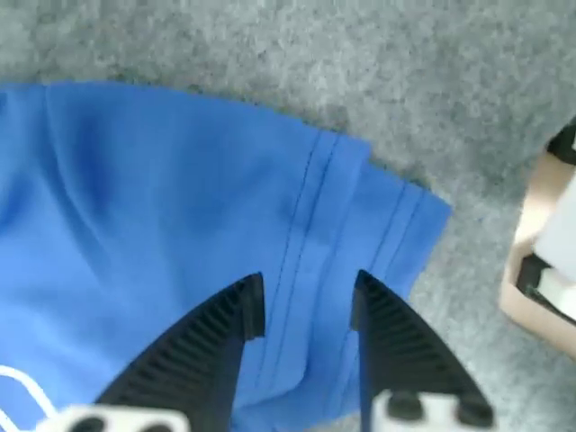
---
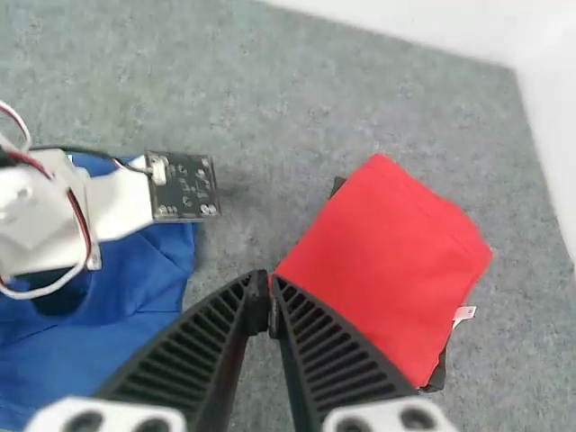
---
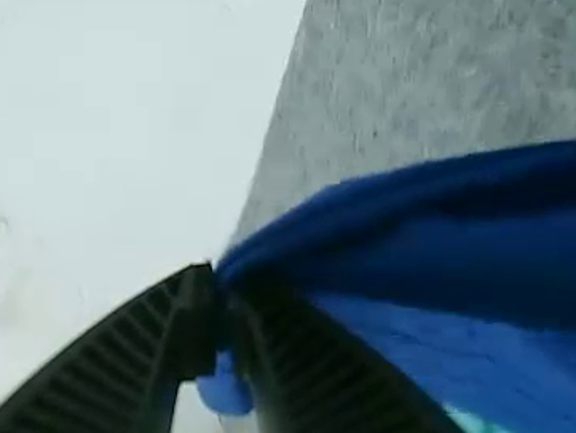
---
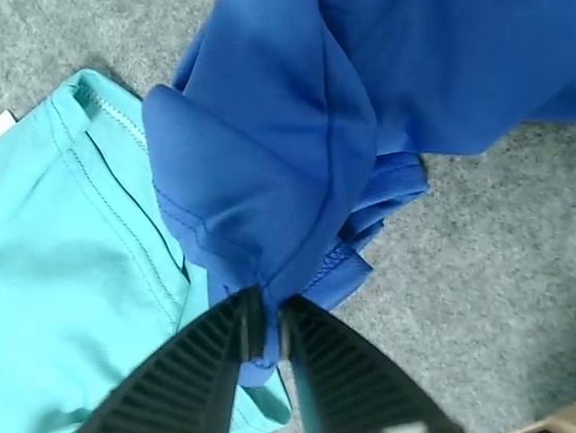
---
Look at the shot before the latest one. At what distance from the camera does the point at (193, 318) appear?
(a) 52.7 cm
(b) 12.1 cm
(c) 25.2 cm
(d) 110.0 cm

b

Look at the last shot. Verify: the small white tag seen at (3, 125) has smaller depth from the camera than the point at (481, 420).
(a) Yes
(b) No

a

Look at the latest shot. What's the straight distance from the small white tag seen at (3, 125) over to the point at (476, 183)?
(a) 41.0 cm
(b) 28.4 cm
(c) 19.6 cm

c

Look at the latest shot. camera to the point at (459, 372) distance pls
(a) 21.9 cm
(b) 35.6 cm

a

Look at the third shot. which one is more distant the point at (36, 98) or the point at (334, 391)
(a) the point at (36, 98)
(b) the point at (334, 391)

a

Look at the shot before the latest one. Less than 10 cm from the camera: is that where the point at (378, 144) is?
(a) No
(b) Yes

a

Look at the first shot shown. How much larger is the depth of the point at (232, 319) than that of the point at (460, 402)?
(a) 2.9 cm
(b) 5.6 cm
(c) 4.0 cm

c

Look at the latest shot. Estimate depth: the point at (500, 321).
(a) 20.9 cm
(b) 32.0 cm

a

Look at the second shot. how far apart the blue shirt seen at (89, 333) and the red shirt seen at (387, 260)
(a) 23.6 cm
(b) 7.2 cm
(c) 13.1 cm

a

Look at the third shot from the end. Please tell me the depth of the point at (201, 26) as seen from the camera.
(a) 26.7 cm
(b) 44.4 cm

b

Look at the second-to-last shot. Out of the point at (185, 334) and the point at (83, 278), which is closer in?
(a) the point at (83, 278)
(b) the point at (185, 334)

b

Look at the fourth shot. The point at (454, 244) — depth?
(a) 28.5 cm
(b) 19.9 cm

b

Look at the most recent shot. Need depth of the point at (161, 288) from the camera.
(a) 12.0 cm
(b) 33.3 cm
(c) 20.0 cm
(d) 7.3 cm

c

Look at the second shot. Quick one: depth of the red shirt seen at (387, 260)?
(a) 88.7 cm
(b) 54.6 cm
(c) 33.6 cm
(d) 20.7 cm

c

